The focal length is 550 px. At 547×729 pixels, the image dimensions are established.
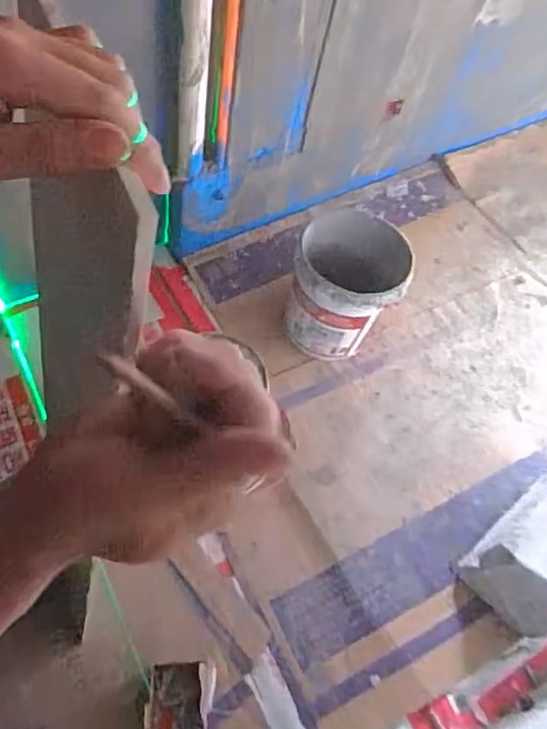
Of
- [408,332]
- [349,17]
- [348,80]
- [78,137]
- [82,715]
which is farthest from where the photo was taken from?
[408,332]

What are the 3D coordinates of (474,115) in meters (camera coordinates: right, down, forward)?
(0.822, -1.077, 2.338)

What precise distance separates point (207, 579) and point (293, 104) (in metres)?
1.336

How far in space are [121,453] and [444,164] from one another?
7.733 ft

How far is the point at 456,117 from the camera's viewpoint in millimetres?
2229

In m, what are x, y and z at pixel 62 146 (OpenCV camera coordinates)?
(-0.097, -0.101, 0.230)

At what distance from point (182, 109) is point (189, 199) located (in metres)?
0.299

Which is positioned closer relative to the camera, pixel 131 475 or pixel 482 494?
pixel 131 475

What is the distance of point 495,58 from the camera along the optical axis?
2055 millimetres

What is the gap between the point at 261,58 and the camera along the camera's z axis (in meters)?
1.348

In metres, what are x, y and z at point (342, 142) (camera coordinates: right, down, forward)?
(0.224, -0.791, 1.878)

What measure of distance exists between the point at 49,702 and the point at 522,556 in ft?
3.573

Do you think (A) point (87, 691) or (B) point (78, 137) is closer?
(B) point (78, 137)

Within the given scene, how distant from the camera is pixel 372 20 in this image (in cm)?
149.3

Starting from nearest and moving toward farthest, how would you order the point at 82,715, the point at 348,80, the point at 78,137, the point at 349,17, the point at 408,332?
the point at 78,137 → the point at 82,715 → the point at 349,17 → the point at 348,80 → the point at 408,332

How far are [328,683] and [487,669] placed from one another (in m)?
0.353

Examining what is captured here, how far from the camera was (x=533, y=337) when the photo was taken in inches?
79.41

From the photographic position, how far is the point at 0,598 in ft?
1.155

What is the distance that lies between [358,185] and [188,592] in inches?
61.94

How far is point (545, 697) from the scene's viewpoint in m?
1.393

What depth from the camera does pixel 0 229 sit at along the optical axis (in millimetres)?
1642

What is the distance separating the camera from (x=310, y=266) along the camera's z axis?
152.5 centimetres

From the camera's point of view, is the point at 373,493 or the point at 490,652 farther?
the point at 373,493
